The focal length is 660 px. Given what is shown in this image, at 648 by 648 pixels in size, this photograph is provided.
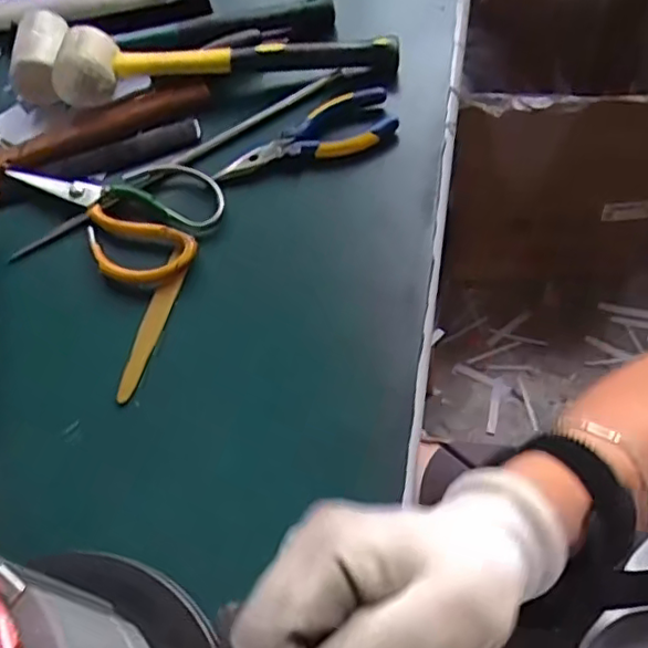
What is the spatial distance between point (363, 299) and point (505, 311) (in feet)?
3.142

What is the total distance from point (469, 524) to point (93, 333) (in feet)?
1.036

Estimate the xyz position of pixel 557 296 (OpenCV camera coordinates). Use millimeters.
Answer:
(470, -54, 1319)

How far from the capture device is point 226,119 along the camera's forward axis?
0.559 m

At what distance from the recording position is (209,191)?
1.675ft

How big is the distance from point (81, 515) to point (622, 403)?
1.097 ft

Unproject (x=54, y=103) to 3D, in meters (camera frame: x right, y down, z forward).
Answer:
(-0.236, -0.193, 0.575)

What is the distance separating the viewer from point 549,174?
1.096 m

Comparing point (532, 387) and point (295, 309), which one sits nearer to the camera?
point (295, 309)

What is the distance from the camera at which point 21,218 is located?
51.8 cm

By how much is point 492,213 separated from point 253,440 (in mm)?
874

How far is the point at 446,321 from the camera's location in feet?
4.559

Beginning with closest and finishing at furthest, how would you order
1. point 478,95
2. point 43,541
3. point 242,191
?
point 43,541 < point 242,191 < point 478,95

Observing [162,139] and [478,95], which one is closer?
[162,139]

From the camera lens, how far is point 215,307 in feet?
1.510

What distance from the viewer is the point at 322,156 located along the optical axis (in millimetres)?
518

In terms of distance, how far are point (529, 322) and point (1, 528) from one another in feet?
3.445

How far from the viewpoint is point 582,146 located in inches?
40.75

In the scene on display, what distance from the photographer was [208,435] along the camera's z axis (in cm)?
44.2

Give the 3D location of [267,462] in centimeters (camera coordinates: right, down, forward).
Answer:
(-3.8, 9.3, 43.7)

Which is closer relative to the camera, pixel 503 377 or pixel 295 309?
pixel 295 309

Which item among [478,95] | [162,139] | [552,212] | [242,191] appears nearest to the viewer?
[242,191]

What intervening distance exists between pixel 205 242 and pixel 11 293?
0.489 ft
